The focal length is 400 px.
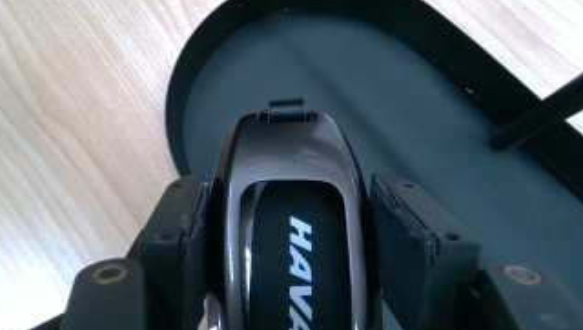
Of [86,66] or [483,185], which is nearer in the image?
[483,185]

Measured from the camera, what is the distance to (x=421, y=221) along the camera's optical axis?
0.252ft

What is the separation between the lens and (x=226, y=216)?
0.273ft

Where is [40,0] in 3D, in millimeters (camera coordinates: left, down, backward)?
(163, -107, -247)

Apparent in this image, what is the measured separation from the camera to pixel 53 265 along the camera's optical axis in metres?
0.203

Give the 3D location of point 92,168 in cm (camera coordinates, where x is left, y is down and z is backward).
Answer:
(11.4, 0.2, -21.7)

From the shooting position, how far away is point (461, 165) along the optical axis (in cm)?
21.4

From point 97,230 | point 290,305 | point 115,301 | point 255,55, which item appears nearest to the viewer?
point 115,301

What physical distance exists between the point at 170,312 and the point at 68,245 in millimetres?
171

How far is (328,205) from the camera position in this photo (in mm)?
85

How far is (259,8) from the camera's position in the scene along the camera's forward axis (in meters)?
0.229

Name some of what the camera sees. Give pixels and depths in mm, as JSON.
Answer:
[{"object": "glossy HAVAL car key fob", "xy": [290, 237], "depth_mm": 83}, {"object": "black oval tray", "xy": [418, 119], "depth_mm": 222}]

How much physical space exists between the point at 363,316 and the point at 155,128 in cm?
17.7

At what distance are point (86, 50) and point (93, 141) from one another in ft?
0.199

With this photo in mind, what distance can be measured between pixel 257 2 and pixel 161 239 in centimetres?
18.7

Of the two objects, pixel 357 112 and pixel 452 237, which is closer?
pixel 452 237

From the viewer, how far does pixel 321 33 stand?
236mm

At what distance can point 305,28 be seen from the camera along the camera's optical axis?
23.7 cm
